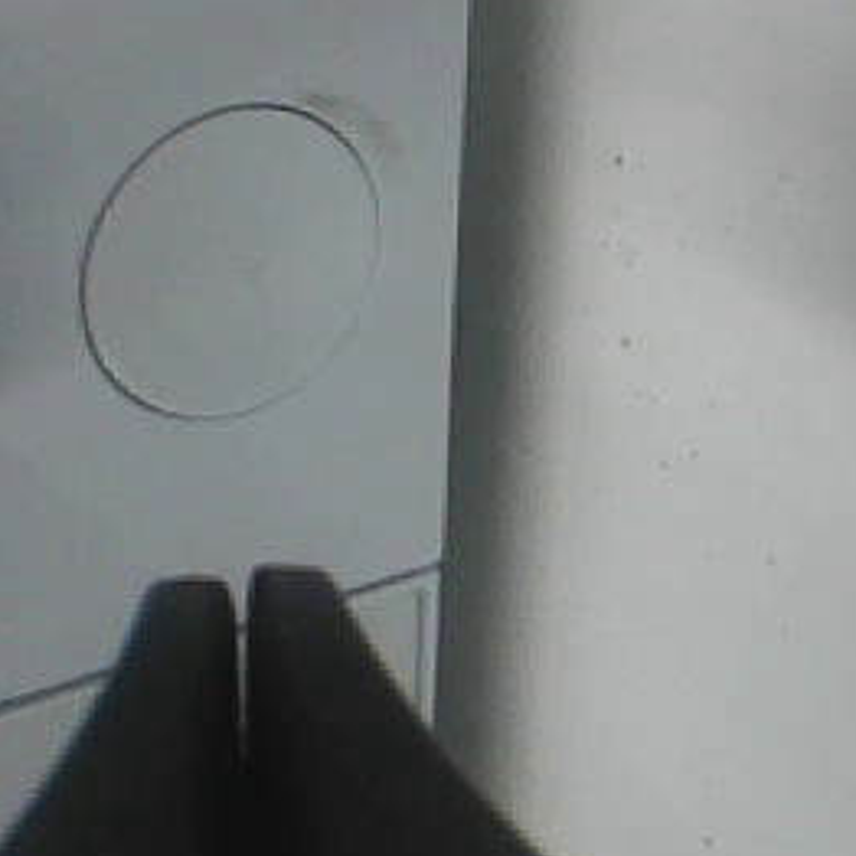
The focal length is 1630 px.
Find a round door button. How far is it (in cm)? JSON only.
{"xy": [233, 259], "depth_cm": 17.2}
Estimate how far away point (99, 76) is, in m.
0.157
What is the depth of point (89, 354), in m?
0.168
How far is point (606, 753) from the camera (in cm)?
19.4
